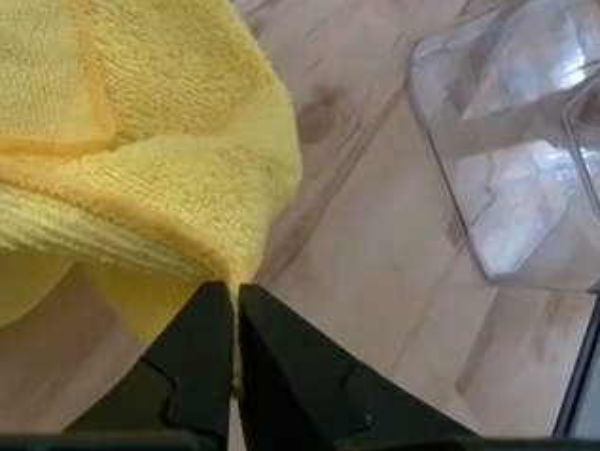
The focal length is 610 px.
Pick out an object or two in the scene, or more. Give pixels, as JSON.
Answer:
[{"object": "yellow towel", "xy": [211, 249]}]

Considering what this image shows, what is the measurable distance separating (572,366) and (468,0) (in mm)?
243

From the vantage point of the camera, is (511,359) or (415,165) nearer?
(415,165)

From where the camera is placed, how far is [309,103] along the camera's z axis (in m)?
0.284

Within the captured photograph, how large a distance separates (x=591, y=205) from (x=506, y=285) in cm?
7.0

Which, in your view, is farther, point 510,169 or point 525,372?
point 525,372

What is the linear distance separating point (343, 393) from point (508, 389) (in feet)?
1.104

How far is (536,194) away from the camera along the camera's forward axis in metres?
0.334

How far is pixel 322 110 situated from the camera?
0.290 meters

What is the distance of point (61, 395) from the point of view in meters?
0.185

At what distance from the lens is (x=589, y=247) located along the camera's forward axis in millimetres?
330

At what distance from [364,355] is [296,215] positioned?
74mm

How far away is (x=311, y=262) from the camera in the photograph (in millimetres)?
274

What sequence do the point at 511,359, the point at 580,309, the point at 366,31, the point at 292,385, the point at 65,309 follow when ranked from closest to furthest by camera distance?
the point at 292,385 → the point at 65,309 → the point at 366,31 → the point at 511,359 → the point at 580,309

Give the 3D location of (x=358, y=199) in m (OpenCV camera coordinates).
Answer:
(0.026, -0.012, 0.301)

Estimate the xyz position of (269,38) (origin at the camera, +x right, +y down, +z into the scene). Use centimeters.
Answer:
(-1.4, -8.2, 27.0)

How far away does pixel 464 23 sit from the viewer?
36.2 centimetres

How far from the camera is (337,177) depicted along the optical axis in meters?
0.293
